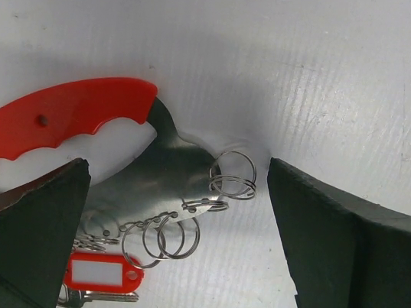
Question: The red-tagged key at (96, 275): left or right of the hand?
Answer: left

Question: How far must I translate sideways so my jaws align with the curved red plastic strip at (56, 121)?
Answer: left by 2.5in

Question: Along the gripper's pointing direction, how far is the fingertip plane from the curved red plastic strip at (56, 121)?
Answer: 0.7in

